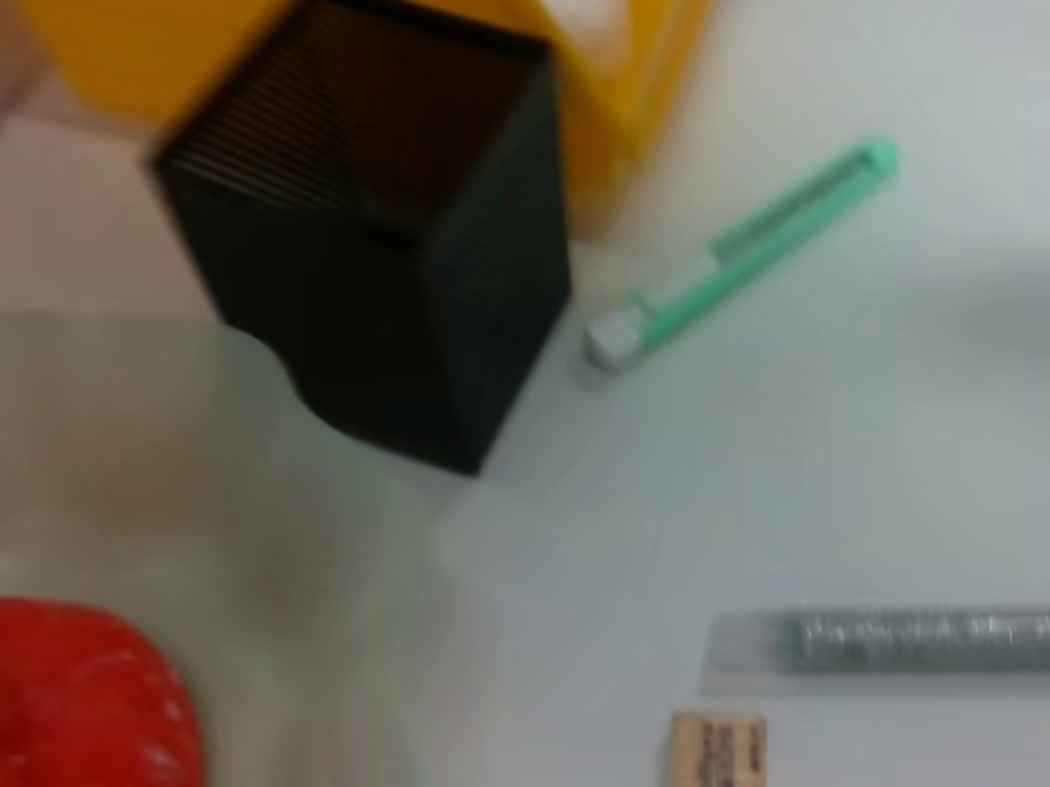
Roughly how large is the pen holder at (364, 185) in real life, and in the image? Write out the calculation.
Real span ≈ 10.7 cm
Edges: (288, 368), (469, 21)
Apparent span = √((469 − 288)² + (368 − 21)²) = 391 px
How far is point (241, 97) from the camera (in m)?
0.31
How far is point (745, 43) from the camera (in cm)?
47.3
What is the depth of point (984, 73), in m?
0.46
